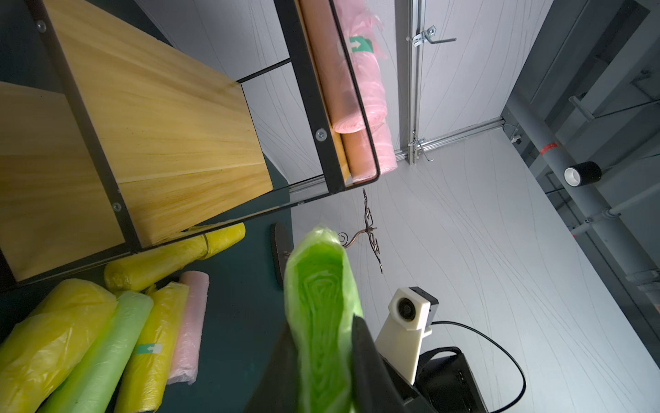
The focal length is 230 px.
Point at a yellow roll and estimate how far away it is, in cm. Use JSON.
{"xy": [131, 273], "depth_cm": 29.9}
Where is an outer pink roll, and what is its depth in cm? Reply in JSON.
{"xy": [184, 367], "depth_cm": 32.9}
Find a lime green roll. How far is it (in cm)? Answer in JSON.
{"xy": [83, 394], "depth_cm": 22.8}
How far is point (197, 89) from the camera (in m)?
0.304
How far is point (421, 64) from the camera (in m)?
0.628
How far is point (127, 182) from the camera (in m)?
0.187
